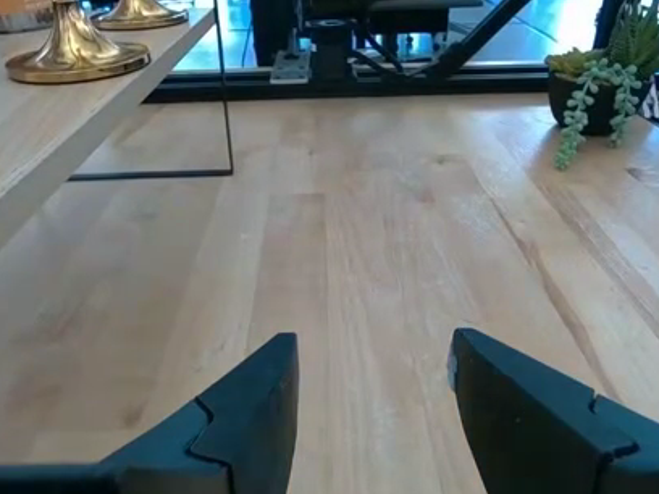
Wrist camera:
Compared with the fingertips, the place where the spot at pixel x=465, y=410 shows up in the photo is lower.
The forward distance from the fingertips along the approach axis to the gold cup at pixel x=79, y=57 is 15.9 centimeters.
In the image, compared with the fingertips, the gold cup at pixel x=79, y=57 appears higher.
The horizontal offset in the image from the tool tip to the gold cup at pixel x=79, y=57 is 12.2 centimeters left.
